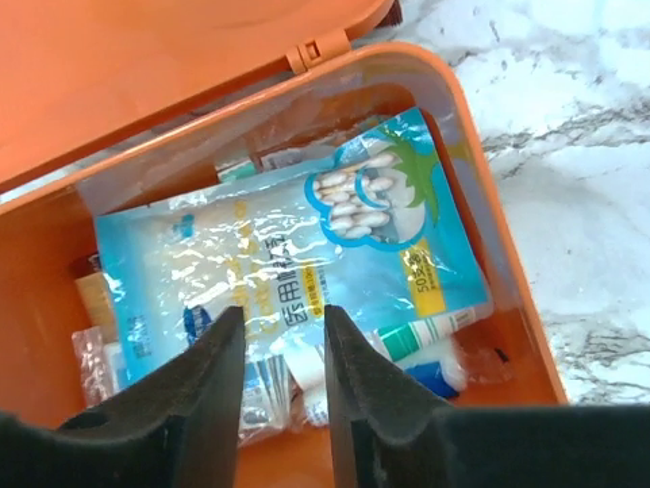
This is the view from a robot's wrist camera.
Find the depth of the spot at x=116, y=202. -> About 10.2 in.
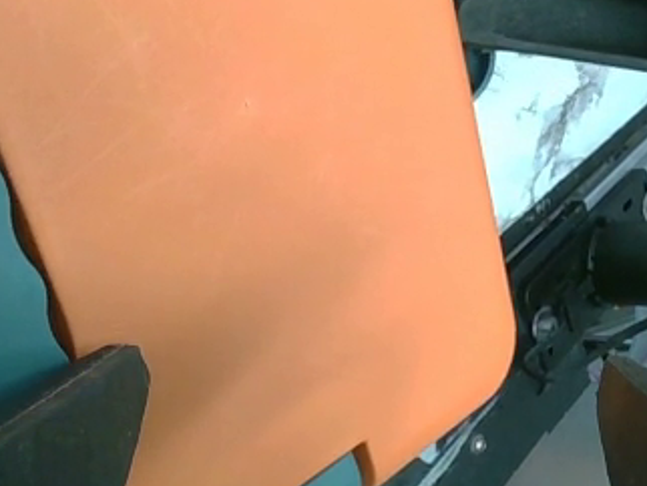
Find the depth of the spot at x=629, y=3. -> About 10.0 in.
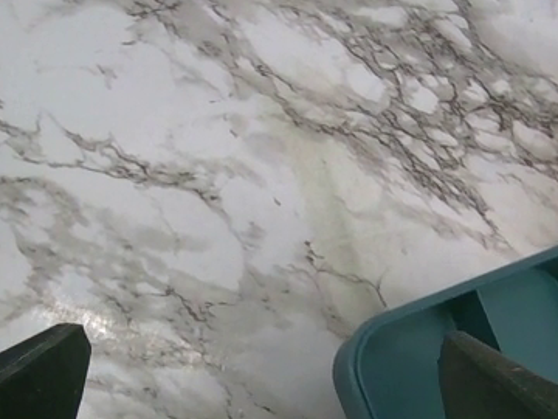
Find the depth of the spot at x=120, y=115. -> About 15.4 in.
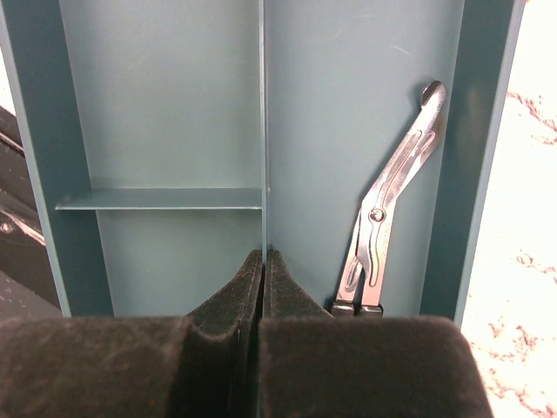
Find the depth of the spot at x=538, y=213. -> About 14.3 in.
